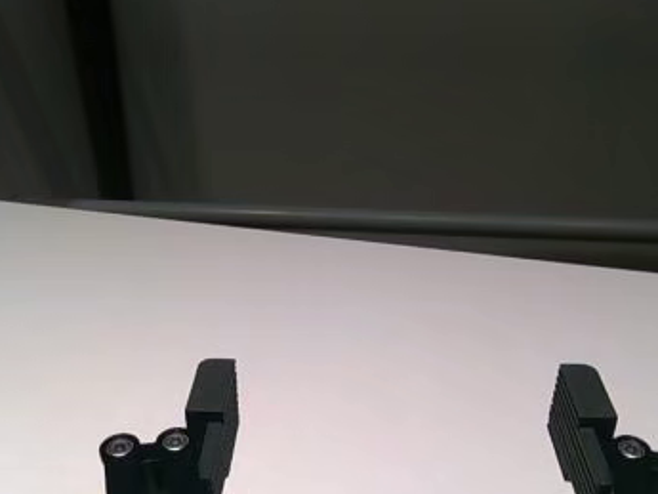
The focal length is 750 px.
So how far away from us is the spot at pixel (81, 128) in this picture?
0.988 m

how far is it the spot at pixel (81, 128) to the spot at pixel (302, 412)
0.762 m

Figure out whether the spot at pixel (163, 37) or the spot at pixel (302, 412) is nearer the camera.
the spot at pixel (302, 412)

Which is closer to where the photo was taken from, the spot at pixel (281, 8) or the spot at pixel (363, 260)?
the spot at pixel (363, 260)

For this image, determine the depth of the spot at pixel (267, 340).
0.380 m

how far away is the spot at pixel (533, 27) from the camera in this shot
0.854 m

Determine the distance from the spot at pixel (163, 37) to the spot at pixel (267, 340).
0.641 m

